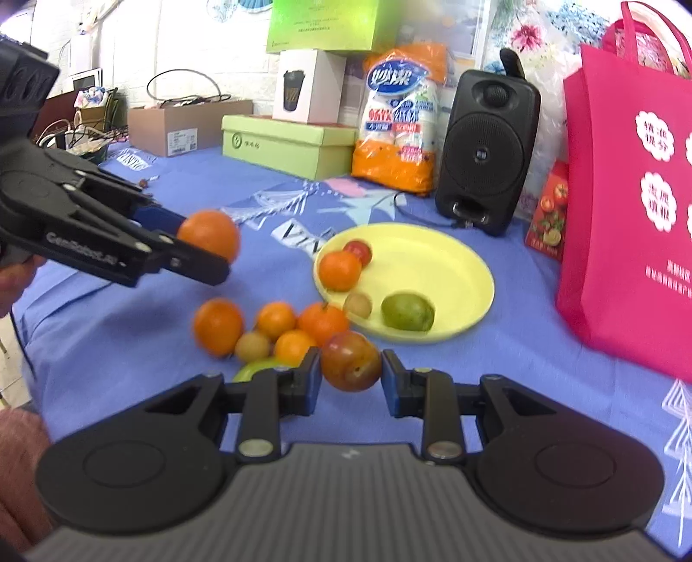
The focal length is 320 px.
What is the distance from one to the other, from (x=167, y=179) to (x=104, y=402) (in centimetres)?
46.1

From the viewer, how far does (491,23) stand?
36.9 cm

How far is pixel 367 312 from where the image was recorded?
269mm

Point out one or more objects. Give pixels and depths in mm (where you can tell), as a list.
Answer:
- small brown fruit (359, 304): 271 mm
- blue cloth (129, 328): 230 mm
- small red-brown plum (351, 360): 125 mm
- yellow plate (449, 259): 363 mm
- green fruit (254, 369)

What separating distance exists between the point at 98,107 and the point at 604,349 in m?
1.898

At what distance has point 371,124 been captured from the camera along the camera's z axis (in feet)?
1.647

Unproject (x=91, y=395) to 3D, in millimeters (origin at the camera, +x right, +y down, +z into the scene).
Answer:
(-191, 89, 170)

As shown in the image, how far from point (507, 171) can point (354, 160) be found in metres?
0.266

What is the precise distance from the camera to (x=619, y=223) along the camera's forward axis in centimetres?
24.4

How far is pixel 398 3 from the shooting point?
41.6 cm

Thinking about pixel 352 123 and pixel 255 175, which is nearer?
pixel 255 175

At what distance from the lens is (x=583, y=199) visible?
0.279 metres

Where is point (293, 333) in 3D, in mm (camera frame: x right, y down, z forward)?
(-39, 40, 223)

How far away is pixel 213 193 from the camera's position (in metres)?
0.458

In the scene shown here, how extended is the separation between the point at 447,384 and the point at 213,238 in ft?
0.511

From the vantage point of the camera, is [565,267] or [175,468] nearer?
[175,468]

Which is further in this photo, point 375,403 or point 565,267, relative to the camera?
point 565,267

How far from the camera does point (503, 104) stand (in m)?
0.348
